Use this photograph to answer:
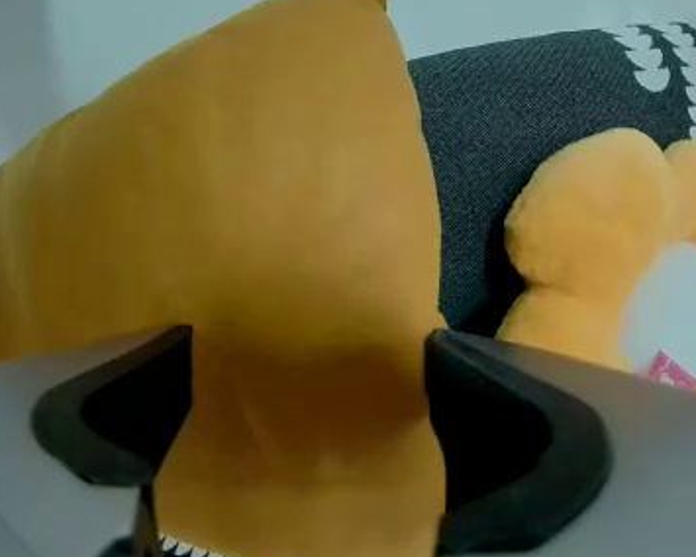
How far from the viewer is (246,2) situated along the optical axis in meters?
0.20

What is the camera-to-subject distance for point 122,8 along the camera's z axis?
0.16m

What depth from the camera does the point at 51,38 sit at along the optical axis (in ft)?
0.46

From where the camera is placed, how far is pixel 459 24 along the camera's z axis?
0.911ft

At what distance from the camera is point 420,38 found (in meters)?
0.28

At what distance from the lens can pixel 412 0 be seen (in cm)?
24.5

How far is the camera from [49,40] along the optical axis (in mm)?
141
